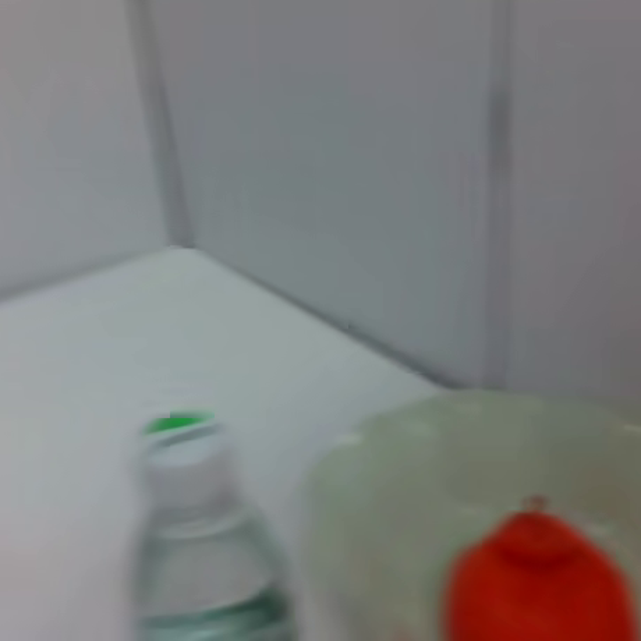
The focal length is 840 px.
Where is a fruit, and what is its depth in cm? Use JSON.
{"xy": [535, 584], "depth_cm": 36.4}
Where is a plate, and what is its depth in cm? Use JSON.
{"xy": [399, 502], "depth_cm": 47.1}
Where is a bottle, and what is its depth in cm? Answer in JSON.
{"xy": [197, 530], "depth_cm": 27.2}
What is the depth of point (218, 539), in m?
0.278
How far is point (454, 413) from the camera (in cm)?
49.1
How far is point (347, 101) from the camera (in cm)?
56.7
